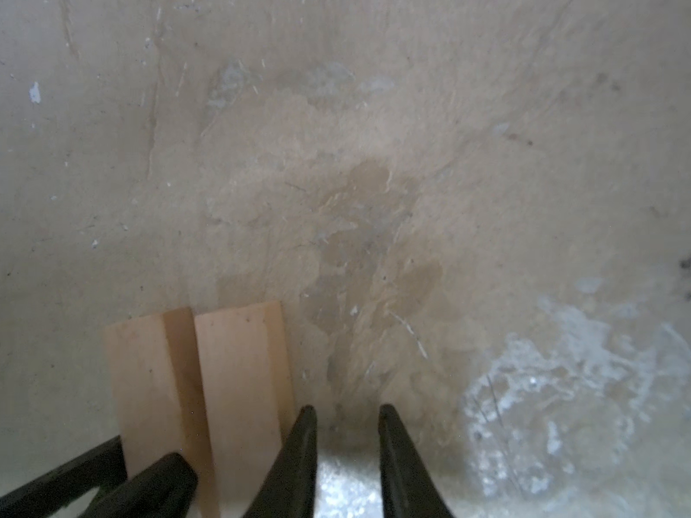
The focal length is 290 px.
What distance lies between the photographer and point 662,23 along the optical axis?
87mm

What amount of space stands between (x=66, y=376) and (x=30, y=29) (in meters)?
0.137

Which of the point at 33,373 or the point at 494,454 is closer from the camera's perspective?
the point at 494,454

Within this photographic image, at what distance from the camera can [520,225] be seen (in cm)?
9.3

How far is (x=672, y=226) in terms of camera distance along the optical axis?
87 mm

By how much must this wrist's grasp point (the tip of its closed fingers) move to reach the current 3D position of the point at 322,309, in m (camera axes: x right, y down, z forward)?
(-0.007, -0.033, 0.009)

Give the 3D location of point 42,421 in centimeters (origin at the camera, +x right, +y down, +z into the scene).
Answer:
(-12.6, 6.3, 12.2)

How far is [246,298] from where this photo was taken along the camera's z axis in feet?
0.353

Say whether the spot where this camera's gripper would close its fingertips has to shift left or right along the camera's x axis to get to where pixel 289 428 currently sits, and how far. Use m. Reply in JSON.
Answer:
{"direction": "left", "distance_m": 0.017}

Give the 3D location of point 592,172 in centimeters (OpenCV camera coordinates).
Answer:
(7.6, -2.5, 9.0)

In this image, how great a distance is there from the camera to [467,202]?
96 mm

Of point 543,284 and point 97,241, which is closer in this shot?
point 543,284

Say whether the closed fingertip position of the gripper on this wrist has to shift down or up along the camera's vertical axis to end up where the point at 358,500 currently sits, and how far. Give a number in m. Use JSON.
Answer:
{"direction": "down", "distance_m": 0.029}

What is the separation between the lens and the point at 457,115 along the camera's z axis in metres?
0.096

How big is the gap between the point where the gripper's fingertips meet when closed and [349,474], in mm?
22

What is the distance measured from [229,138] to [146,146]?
0.035 metres

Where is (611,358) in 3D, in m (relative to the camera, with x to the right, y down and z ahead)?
(0.081, 0.028, 0.090)

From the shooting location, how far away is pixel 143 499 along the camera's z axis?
80 millimetres

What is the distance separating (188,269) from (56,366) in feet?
0.233

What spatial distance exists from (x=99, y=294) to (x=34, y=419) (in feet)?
0.195

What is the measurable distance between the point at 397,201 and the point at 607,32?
0.079 metres

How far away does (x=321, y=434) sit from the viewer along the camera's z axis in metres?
0.103

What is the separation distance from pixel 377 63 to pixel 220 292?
0.311 feet

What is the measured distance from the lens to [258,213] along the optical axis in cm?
10.7
